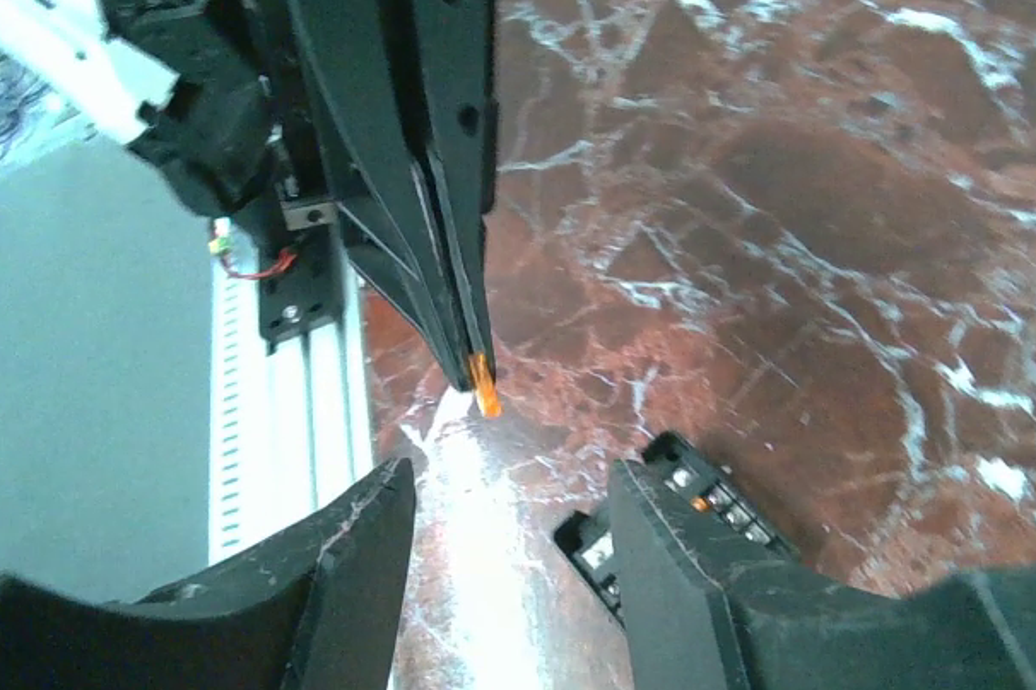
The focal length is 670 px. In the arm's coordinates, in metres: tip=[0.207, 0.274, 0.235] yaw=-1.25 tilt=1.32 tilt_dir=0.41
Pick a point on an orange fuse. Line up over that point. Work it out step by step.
Orange fuse: pixel (484, 385)
Where the gripper would land: (645, 597)
Offset right in the image ≈ -0.019 m
Offset up in the image ≈ 0.042 m
Image right, in the arm's axes = (cos(yaw), sin(yaw)) = (cos(-1.25), sin(-1.25)) = (0.315, -0.949)
Image up, in the arm's axes = (-sin(yaw), cos(yaw)) = (0.949, 0.315)
Move = offset right · image right + offset up · image up = -0.019 · (0.315, -0.949) + 0.042 · (0.949, 0.315) = (0.034, 0.031) m
New position = tip + move = (0.207, 0.274) + (0.034, 0.031) = (0.241, 0.305) m
Distance to move = √(0.034² + 0.031²) = 0.046 m
Lined up before the move (within 0.02 m)? 0.046 ≥ 0.02, so no
